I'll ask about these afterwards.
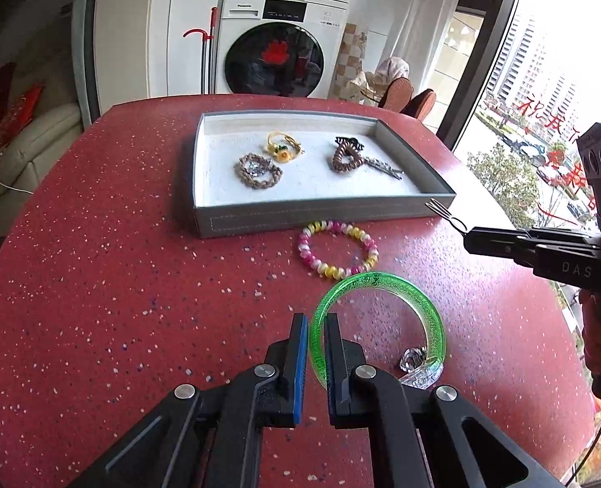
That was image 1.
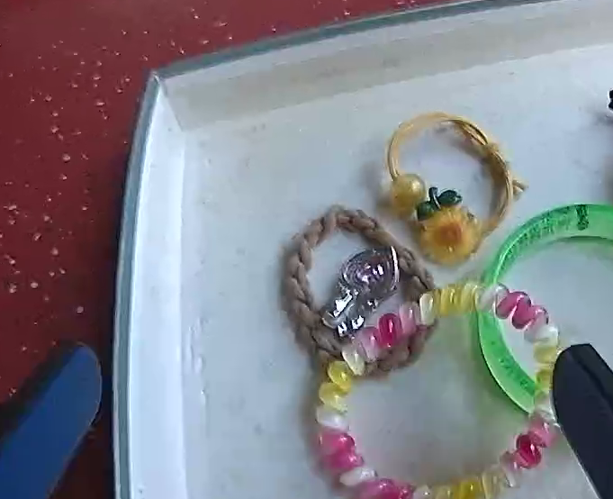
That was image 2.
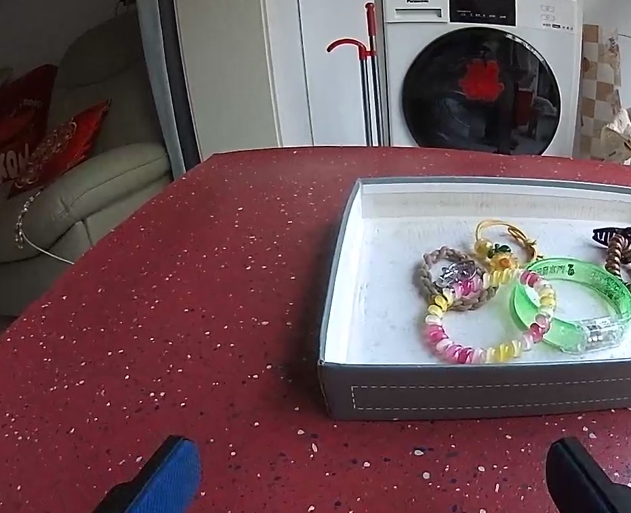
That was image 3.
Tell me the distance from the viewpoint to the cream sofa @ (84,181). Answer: 95.2 centimeters
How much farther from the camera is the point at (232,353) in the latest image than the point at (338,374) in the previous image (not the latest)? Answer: 6.9 centimeters
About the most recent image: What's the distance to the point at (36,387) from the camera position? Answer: 23.3 centimeters
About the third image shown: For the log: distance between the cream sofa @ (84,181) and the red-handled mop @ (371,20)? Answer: 82.9 centimeters
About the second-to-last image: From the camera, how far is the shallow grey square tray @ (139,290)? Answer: 17.2 centimeters
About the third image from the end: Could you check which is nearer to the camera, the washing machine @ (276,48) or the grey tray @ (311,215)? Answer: the grey tray
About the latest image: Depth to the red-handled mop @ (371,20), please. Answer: 96.4 centimeters
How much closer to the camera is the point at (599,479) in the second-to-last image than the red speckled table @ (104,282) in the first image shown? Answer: 8.7 centimeters
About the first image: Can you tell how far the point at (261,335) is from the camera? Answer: 17.0 centimeters
